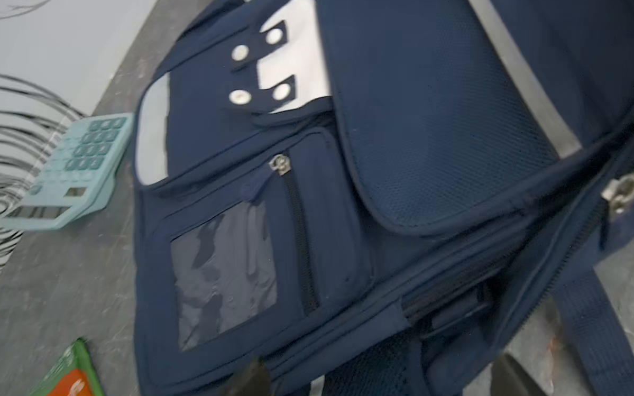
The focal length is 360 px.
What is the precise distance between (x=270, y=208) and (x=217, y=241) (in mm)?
45

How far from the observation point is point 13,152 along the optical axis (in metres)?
0.533

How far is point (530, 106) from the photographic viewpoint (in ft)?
0.499

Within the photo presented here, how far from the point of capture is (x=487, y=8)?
18.1 cm

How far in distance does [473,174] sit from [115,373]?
35.8cm

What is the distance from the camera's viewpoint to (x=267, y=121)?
10.67 inches

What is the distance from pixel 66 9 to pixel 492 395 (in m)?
0.641

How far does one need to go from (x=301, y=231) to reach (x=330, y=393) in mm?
88

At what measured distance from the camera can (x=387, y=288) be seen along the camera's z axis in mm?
182

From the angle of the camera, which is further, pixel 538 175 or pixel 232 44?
pixel 232 44

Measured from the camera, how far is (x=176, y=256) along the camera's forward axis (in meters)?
0.280

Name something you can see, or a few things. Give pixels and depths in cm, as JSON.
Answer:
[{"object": "calculator", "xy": [70, 173], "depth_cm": 46.5}, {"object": "student bag", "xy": [426, 64], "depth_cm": 20.3}]

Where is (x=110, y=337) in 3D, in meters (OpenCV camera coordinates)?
(-0.187, 0.119, 0.384)

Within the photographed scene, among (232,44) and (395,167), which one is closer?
(395,167)

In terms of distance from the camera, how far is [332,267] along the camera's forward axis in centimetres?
20.8

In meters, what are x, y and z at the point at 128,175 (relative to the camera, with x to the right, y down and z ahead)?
(-0.208, -0.027, 0.448)

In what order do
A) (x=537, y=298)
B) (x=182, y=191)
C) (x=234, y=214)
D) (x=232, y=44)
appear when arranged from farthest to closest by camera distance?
1. (x=232, y=44)
2. (x=182, y=191)
3. (x=234, y=214)
4. (x=537, y=298)

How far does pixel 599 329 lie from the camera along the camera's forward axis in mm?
179
